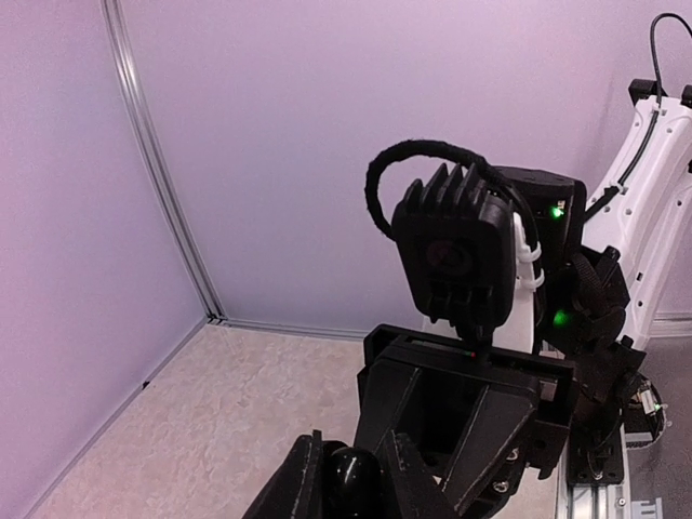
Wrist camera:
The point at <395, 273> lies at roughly 64.9 cm from the camera.
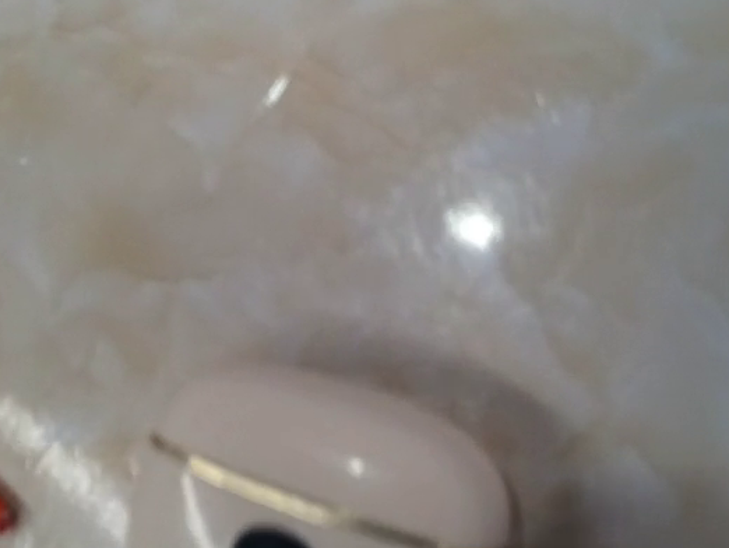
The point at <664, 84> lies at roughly 10.8 cm from the camera.
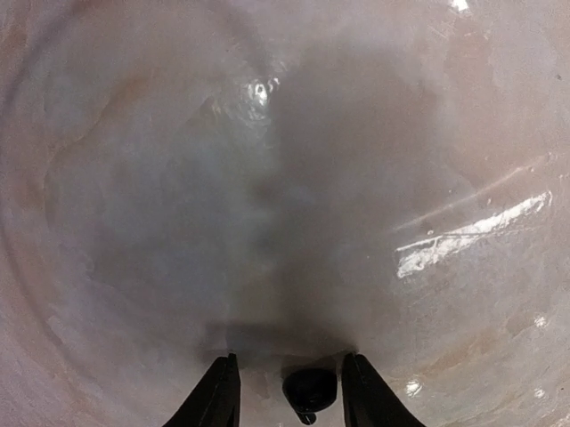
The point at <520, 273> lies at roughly 8.1 cm from the camera.
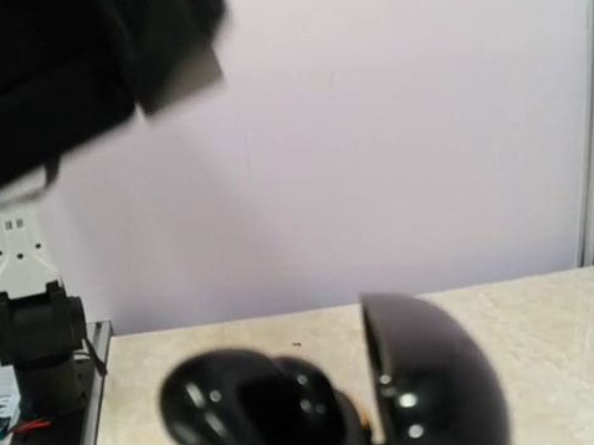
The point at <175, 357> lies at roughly 72.9 cm from the camera.
